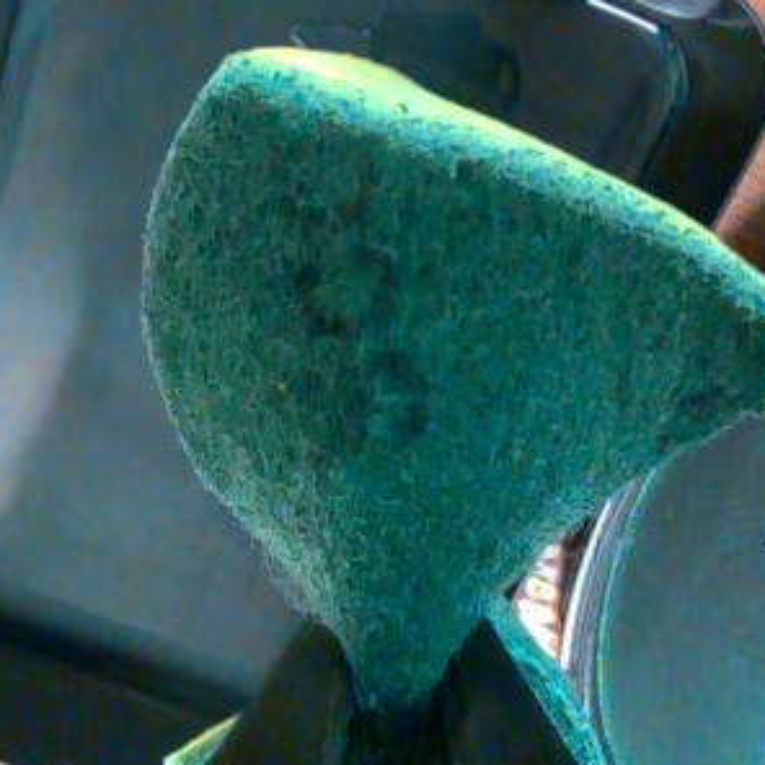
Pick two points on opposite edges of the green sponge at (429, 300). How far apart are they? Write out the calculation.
Physical size: about 5.4 cm
Edges: (247, 49), (586, 515)
Apparent size = sqrt((586 - 247)^2 + (515 - 49)^2) = 576 px
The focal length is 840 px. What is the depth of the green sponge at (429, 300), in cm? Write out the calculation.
Distance = focal length * physical size / apparent size = 840 * 5.4 / 576 = 7.9 cm
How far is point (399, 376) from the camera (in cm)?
7.2
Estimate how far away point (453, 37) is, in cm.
21.8
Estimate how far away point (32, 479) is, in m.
0.264
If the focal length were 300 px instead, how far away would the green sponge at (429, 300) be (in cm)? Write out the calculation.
Distance = focal length * physical size / apparent size = 300 * 5.4 / 576 = 2.8 cm
